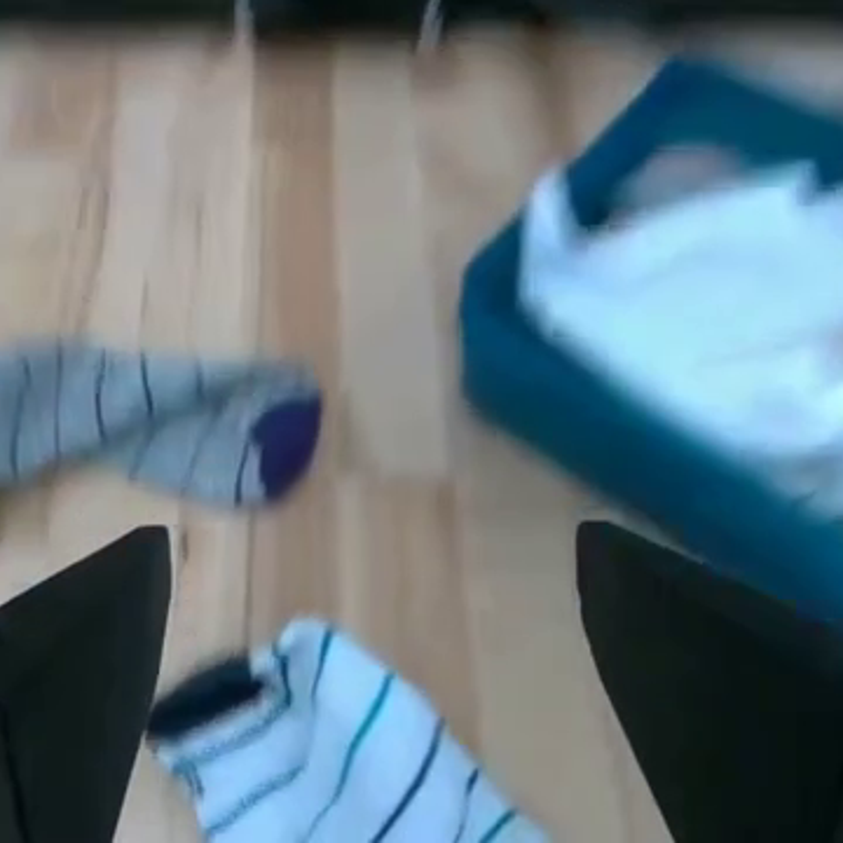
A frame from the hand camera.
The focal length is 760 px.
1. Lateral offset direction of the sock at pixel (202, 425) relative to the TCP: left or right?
Left
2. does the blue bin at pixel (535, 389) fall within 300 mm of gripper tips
Yep
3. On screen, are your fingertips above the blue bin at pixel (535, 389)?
Nope
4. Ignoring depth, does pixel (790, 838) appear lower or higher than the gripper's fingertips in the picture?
Lower
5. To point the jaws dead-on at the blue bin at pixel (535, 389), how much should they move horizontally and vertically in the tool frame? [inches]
2.7 in right, 1.0 in down
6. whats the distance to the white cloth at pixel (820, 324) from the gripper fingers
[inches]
Approx. 8.1 in
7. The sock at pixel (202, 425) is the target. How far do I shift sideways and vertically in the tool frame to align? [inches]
2.2 in left, 1.8 in down
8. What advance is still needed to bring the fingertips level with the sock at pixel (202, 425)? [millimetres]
Approx. 188 mm
